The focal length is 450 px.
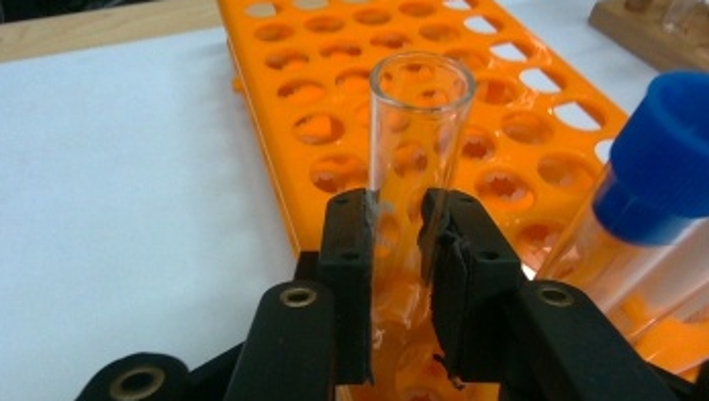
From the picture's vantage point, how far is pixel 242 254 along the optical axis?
0.575 feet

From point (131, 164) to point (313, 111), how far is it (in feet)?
0.340

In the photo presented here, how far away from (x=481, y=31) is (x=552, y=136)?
0.261 feet

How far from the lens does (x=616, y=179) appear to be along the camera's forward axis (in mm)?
53

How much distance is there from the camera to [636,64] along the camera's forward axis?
268mm

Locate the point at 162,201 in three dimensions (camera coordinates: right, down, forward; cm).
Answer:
(-8.3, 0.1, 19.3)

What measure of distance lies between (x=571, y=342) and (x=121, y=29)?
1.188 feet

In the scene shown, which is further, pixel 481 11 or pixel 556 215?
pixel 481 11

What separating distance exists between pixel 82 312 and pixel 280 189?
0.089 m

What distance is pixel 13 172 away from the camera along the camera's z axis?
0.204 metres

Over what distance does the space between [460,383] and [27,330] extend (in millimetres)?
153

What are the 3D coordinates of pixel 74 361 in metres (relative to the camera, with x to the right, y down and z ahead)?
(-0.094, 0.054, 0.147)

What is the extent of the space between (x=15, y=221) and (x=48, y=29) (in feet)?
0.695

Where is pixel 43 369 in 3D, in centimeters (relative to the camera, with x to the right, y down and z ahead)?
(-10.3, 5.6, 14.5)

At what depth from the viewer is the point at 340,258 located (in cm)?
7.5

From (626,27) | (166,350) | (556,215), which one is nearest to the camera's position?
(556,215)

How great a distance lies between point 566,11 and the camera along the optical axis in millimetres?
310

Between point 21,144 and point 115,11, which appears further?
point 115,11

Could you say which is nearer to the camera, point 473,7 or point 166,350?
point 166,350

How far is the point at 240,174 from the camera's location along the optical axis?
0.204m

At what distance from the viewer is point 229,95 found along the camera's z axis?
244 mm

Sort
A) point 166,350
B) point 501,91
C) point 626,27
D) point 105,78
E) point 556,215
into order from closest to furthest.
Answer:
point 556,215 < point 166,350 < point 501,91 < point 105,78 < point 626,27

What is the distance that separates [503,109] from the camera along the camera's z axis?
0.521 feet
